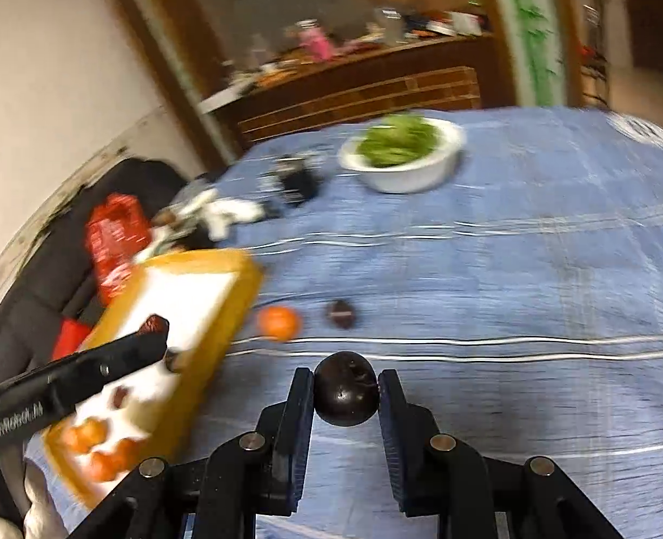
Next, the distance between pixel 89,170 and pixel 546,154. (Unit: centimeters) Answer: 171.2 cm
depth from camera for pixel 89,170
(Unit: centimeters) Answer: 122.8 cm
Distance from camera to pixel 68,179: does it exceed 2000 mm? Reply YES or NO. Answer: NO
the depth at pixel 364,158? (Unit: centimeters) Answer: 39.9 cm
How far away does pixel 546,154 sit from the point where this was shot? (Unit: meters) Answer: 0.343 m
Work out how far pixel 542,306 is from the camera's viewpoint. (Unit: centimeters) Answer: 22.0 cm
